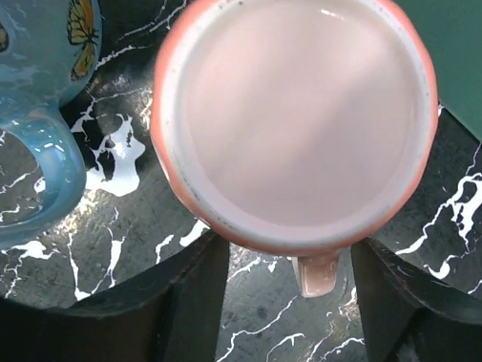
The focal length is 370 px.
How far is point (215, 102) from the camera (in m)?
0.10
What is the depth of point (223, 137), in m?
0.10
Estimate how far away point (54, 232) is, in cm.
18.5
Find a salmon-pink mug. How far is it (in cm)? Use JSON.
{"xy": [295, 111], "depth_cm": 9.8}
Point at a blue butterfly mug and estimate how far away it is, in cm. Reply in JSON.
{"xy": [29, 100], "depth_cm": 13.4}
